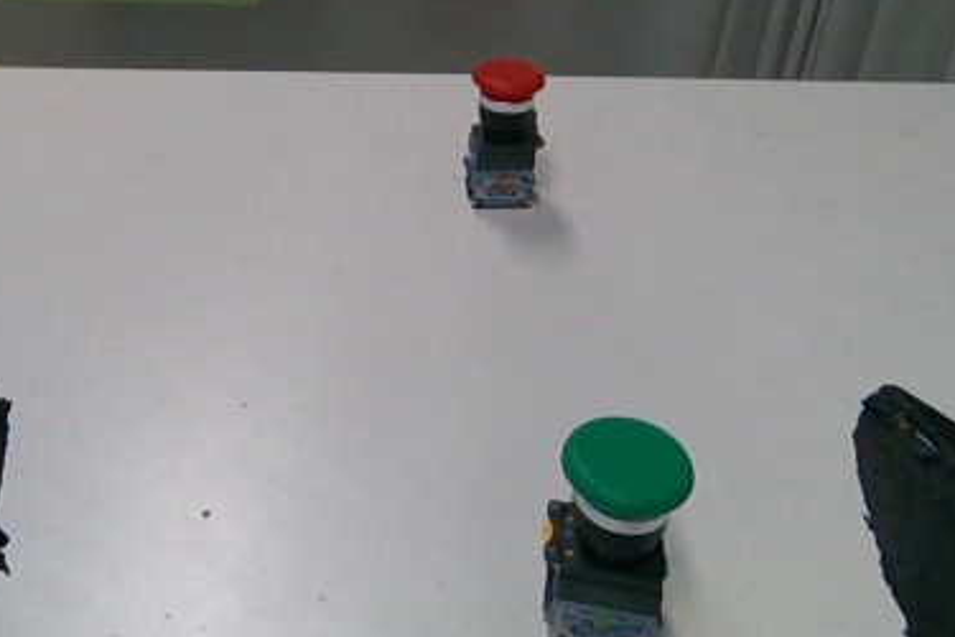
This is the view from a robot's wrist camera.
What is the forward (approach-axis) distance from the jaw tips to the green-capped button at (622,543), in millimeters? 125 millimeters.
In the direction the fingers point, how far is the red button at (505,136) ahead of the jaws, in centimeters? 39.9 centimeters.
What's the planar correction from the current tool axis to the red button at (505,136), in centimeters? Right 8.2 centimeters / down 17.5 centimeters.
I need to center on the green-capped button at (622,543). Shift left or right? Right.
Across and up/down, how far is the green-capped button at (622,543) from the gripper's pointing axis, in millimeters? Right 76 millimeters / down 165 millimeters.
